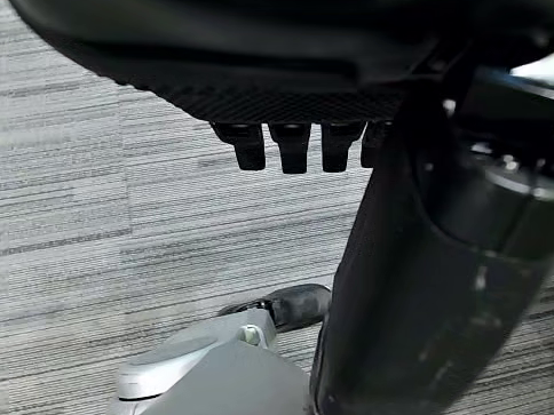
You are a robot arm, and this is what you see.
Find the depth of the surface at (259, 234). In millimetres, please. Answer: That's 609 mm.
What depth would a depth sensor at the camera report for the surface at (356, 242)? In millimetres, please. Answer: Close to 63 mm.
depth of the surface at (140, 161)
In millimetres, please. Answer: Somewhere near 655 mm.
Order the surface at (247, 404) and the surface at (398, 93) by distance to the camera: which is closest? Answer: The surface at (398, 93).
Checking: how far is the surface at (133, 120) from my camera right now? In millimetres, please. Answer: Estimated at 675 mm.
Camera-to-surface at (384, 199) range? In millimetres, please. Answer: That's 54 mm.
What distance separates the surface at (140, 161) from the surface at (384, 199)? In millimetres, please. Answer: 658 mm or so.
